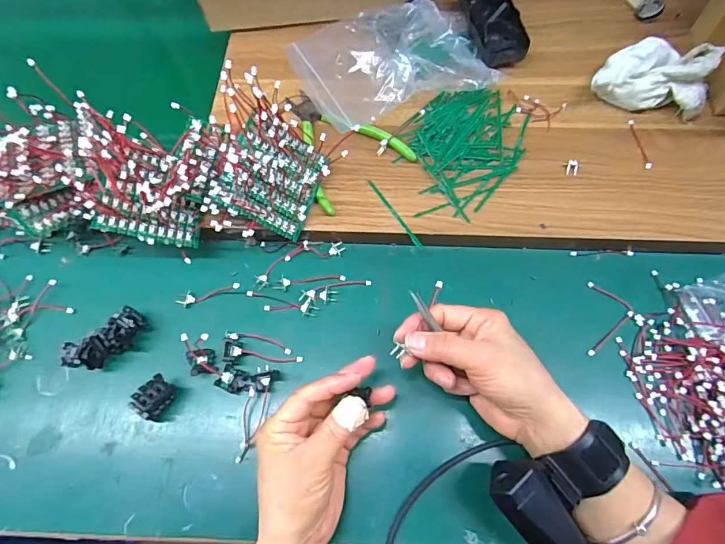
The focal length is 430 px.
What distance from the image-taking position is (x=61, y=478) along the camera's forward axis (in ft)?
1.180

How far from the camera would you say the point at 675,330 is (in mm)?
370

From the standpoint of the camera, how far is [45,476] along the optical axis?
0.362m

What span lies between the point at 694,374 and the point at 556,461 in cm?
16.6

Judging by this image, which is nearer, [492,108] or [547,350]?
[547,350]

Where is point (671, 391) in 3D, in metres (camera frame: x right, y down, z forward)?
(0.259, 0.100, 0.351)

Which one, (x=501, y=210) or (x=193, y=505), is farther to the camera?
(x=501, y=210)

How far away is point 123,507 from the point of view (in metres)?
0.349

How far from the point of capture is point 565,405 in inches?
11.29

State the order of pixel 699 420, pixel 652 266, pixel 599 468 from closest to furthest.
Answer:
pixel 599 468
pixel 699 420
pixel 652 266

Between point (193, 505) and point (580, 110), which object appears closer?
point (193, 505)

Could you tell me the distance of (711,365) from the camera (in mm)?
347

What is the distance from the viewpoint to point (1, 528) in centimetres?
35.0

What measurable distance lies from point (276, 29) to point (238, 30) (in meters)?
0.044

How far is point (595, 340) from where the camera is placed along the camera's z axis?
1.229ft

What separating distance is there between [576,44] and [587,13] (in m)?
0.046

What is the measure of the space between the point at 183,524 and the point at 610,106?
0.550 m

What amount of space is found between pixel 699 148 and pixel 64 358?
62.7 centimetres

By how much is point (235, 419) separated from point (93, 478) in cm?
12.0

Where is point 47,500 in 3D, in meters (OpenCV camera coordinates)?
(-0.254, 0.184, 0.355)

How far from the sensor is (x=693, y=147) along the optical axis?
0.411 metres

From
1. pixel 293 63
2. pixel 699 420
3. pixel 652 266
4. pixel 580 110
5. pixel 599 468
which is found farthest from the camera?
pixel 293 63

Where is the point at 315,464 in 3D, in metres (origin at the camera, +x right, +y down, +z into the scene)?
(-0.031, 0.127, 0.286)
